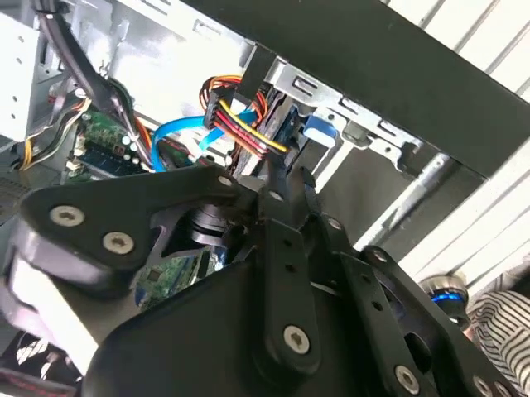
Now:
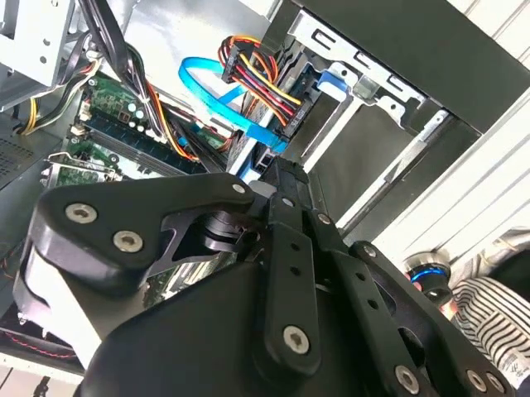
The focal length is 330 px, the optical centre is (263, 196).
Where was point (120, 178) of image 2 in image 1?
hidden
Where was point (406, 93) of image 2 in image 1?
[399, 137]
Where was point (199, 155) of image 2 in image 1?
hidden
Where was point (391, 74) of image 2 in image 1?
[381, 119]
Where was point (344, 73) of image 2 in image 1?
[330, 117]
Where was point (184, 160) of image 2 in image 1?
hidden
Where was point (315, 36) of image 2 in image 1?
[294, 83]
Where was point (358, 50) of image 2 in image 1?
[342, 96]
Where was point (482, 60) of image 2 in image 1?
[483, 102]
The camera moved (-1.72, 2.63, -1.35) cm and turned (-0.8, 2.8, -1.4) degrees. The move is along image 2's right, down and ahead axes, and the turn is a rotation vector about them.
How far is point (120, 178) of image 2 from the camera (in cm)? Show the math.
Match in image 1: hidden, so can't triangulate
Depth ≈ 38.0 cm
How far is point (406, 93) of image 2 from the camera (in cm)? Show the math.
Match in image 1: (399, 137)
Lens distortion: small
Without the rotation = (399, 137) rotated by (0.8, -2.8, 1.4) degrees = (382, 136)
Shift in y = 136 - 93 = 43 px
Pixels from centre = 136 - 196 = -60 px
Depth = (focal length * move down - pixels from centre * move ahead) / shift = (330 * 2.63 - (-60) * (-1.35)) / 43 = (867.9 - 81) / 43 = 786.9 / 43 = 18.3 cm
